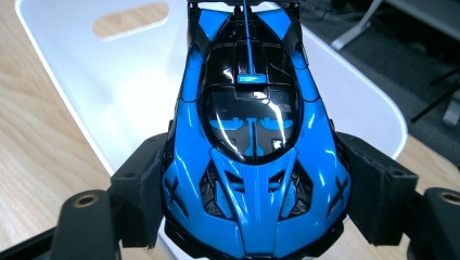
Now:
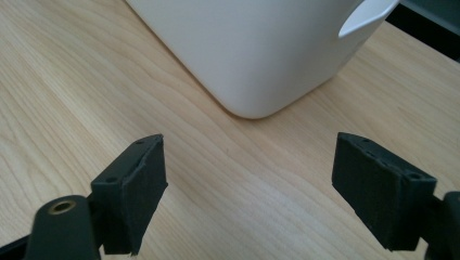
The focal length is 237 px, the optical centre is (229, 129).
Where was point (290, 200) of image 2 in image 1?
out of view
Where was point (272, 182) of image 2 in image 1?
out of view
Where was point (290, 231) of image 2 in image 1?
out of view
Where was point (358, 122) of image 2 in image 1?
out of view
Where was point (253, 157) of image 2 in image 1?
out of view
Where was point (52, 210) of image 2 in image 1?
on the gripper
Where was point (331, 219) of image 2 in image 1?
out of view
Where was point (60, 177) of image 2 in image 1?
out of view
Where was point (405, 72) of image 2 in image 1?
hidden
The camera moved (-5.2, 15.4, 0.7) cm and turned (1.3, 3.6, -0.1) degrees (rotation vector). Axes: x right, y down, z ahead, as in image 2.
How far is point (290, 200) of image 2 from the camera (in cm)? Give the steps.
Same point in image 1: out of view, so can't triangulate
Depth ≈ 17.7 cm
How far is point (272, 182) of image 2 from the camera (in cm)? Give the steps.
Same point in image 1: out of view, so can't triangulate
Depth ≈ 18.1 cm
